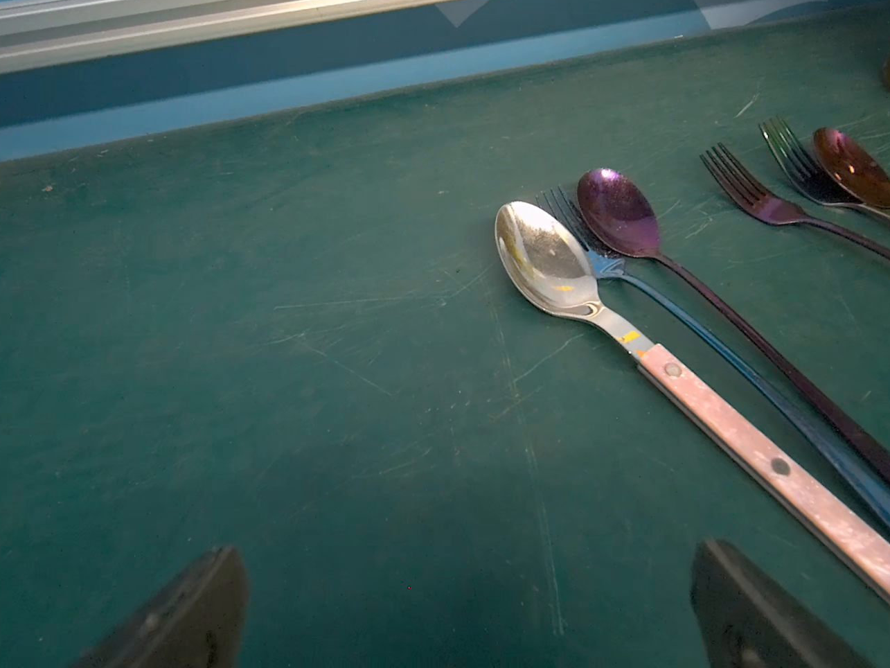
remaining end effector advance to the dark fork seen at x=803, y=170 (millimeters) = 202
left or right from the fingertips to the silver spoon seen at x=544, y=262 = right
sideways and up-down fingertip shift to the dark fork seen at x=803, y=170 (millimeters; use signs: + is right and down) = (+192, -20)
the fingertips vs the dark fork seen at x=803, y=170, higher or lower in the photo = lower
